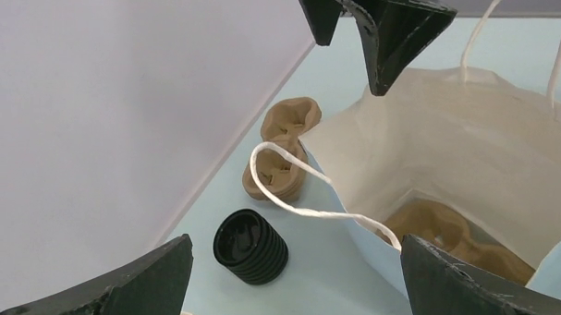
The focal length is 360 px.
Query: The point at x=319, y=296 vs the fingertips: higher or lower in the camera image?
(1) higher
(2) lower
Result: 2
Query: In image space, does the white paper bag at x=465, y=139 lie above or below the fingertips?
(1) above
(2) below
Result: 1
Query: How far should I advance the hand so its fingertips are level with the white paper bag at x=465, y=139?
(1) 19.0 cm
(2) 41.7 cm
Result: 1
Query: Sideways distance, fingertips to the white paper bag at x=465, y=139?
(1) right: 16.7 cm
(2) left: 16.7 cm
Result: 1
